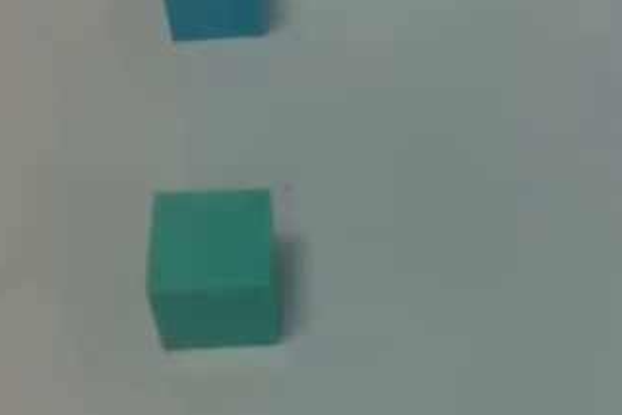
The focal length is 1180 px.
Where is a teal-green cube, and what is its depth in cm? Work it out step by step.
Pixel: (210, 249)
Endpoints: (208, 192), (216, 345)
Size in the image = √((216 − 208)² + (345 − 192)²) = 153 px
True size ≈ 5.3 cm
Distance = focal length × true size ÷ size in the image = 1180 × 5.3 ÷ 153 = 40.9 cm
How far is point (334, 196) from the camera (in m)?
0.458
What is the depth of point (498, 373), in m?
0.410
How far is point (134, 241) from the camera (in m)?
0.441
